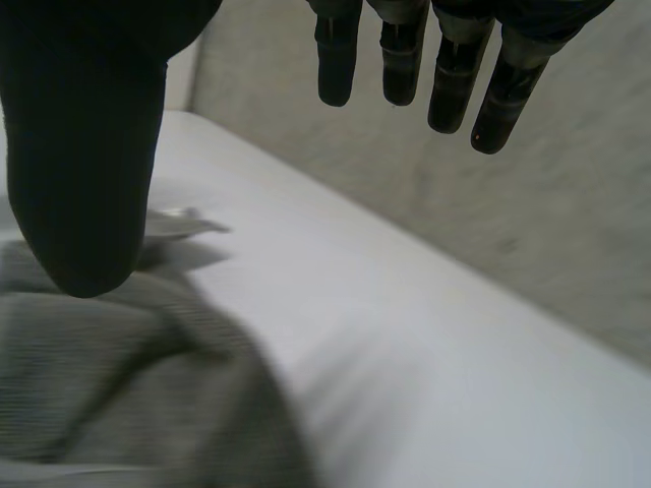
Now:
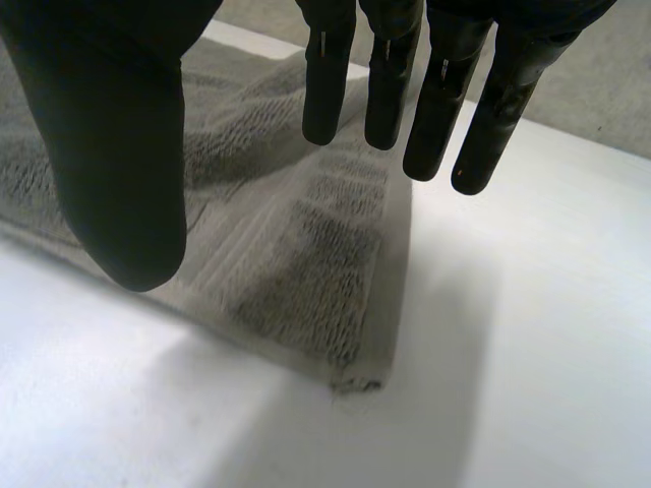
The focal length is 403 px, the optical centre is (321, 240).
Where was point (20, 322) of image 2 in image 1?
out of view
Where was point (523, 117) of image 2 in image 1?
[539, 309]
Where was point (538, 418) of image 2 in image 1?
out of view
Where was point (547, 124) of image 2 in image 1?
[560, 320]
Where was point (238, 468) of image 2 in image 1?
out of view
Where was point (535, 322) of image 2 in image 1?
out of view
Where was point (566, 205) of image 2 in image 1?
[581, 457]
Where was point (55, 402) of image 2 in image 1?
out of view
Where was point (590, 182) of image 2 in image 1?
[599, 418]
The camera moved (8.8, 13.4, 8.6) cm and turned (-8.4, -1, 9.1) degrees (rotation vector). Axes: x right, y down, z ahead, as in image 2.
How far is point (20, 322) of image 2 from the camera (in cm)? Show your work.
Same point in image 1: out of view, so can't triangulate
Depth by eye ≈ 13.4 cm
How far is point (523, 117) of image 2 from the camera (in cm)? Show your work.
Same point in image 1: (539, 309)
Lens distortion: small
Corrected for the turn = (539, 309) rotated by (8.4, 1, -9.1) degrees = (550, 214)
Parallax in y = 214 − 117 = 97 px
Pixels from centre = 214 − 240 = -26 px
Depth = (focal length × move down − pixels from centre × move ahead) / parallax = (403 × 13.4 − (-26) × 8.6) / 97 = (5400.2 − (-223.6)) / 97 = 5623.8 / 97 = 58.0 cm
